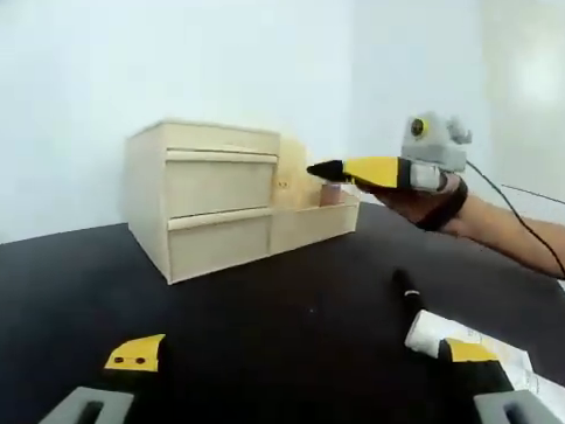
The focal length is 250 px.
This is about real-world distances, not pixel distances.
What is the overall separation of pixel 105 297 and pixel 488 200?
0.87 m

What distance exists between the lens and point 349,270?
26.7 centimetres

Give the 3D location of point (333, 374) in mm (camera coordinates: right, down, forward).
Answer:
(28, 92, 117)

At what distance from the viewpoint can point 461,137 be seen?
221 millimetres

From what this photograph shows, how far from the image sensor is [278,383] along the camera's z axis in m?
0.11

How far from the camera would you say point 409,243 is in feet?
1.27

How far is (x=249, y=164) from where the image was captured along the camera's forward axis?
252mm

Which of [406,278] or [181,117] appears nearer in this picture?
[406,278]

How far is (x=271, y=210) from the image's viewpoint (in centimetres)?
28.6

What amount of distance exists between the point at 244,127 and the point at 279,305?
6.66 inches

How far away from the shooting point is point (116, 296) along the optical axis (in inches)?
6.82

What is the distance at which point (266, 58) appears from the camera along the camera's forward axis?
54.8 centimetres

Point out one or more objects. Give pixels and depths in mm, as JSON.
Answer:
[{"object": "black tabletop", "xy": [272, 348], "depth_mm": 139}, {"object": "slim dark tube", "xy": [404, 287], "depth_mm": 221}, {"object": "small pinkish bottle", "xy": [330, 194], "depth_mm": 427}, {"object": "white cosmetic bottle", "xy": [436, 331], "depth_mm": 118}]

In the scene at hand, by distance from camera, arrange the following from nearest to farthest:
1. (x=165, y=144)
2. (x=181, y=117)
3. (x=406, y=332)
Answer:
(x=406, y=332) < (x=165, y=144) < (x=181, y=117)

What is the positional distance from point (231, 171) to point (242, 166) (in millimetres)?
13

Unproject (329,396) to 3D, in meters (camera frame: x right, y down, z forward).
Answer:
(0.023, 0.095, 0.100)

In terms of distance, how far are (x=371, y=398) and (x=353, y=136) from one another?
86.5cm

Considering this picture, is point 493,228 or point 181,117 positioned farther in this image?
point 181,117
